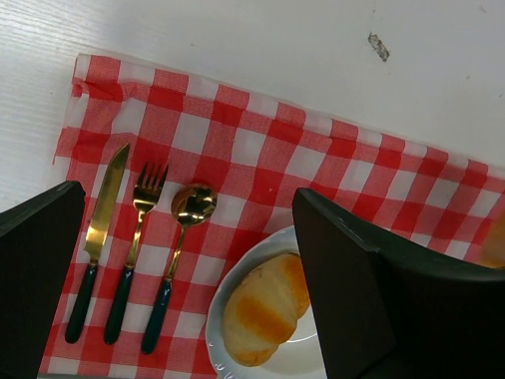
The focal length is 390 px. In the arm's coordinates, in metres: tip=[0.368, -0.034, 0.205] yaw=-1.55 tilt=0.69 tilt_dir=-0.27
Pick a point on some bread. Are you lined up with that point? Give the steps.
Bread: at (266, 304)
Spot straight below the gripper: (144, 120)
Error right in the image ≈ 0.085 m
Error up in the image ≈ -0.137 m
Image right, in the arm's axes = (cos(yaw), sin(yaw)) = (cos(-1.55), sin(-1.55)) = (0.021, -1.000)
Image up, in the arm's axes = (-sin(yaw), cos(yaw)) = (1.000, 0.021)
Move = error right · image right + error up · image up = 0.085 · (0.021, -1.000) + (-0.137) · (1.000, 0.021) = (-0.135, -0.088) m
Target = tip + move = (0.368, -0.034) + (-0.135, -0.088) = (0.233, -0.122) m
Length of the move = √((-0.135)² + (-0.088)²) = 0.161 m
Lined up (within 0.02 m)? 0.161 ≥ 0.02, so no
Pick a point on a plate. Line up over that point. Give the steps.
Plate: at (295, 363)
Spot straight below the gripper: (144, 120)
Error right in the image ≈ 0.148 m
Error up in the image ≈ -0.257 m
Image right, in the arm's axes = (cos(yaw), sin(yaw)) = (cos(-1.55), sin(-1.55)) = (0.021, -1.000)
Image up, in the arm's axes = (-sin(yaw), cos(yaw)) = (1.000, 0.021)
Move = error right · image right + error up · image up = 0.148 · (0.021, -1.000) + (-0.257) · (1.000, 0.021) = (-0.254, -0.153) m
Target = tip + move = (0.368, -0.034) + (-0.254, -0.153) = (0.114, -0.187) m
Length of the move = √((-0.254)² + (-0.153)²) = 0.297 m
Lined up before moving (within 0.02 m)? 0.297 ≥ 0.02, so no
